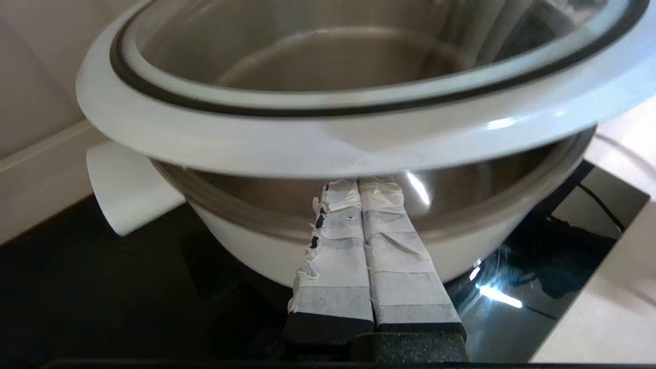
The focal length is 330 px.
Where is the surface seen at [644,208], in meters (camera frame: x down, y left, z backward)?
(0.018, -0.285, -0.295)

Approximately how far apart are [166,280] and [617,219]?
38.7cm

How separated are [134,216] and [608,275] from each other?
352 millimetres

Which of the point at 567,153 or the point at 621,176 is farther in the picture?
the point at 621,176

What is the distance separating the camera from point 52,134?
327 mm

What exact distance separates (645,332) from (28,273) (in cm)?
48.5

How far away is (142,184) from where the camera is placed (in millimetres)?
207

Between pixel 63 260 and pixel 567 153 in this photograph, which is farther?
pixel 63 260

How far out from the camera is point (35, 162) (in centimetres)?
31.8

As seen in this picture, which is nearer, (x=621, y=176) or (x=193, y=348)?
(x=193, y=348)

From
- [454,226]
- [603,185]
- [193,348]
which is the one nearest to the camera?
[454,226]

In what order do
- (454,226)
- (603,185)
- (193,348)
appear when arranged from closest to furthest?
(454,226) → (193,348) → (603,185)

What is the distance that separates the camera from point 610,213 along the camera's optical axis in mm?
288

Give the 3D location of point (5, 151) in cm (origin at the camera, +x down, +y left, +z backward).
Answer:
(-3.5, 30.5, -30.9)

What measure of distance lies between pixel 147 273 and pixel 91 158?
108 mm

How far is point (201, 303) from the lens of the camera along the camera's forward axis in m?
0.255

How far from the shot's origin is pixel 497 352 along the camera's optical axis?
0.228m

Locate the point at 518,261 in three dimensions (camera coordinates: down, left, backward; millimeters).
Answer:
(59, -155, -268)

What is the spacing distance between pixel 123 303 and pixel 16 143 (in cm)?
19.7

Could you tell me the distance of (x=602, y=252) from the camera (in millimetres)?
267

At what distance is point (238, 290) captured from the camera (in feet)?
0.849

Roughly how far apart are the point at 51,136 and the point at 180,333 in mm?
247

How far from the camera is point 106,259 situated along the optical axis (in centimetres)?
28.1
